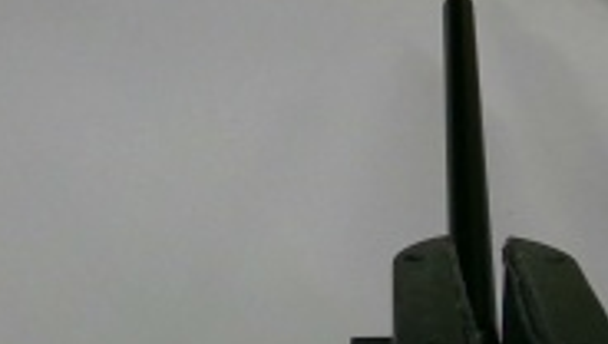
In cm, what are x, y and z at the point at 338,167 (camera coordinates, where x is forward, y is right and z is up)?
(19.8, 1.0, 0.1)

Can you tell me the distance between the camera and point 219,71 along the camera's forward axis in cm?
22.2

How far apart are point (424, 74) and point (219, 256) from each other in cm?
7.6

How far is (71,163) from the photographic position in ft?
0.725

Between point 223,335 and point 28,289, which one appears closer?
point 223,335

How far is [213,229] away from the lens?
199mm

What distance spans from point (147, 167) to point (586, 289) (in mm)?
151

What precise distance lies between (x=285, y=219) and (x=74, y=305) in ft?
0.200

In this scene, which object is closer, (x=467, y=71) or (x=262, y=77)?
(x=467, y=71)

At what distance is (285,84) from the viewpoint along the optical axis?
0.214 meters

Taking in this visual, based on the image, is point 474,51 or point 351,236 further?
point 351,236

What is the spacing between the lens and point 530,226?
176 millimetres

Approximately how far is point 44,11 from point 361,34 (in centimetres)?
10.5

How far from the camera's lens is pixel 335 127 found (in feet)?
0.667

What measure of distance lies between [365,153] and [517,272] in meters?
0.108

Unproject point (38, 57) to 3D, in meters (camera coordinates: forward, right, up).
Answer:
(0.243, -0.081, 0.034)

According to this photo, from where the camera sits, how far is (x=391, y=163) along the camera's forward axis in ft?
0.635

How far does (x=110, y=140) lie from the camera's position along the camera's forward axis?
22.1 cm

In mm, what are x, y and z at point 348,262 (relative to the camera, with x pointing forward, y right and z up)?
(184, 12, -23)

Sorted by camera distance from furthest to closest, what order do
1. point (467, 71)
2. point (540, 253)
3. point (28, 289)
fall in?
point (28, 289)
point (467, 71)
point (540, 253)

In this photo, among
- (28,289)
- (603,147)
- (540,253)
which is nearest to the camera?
(540,253)

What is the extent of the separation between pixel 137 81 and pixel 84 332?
0.077 meters

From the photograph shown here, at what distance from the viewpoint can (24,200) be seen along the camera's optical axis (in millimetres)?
219
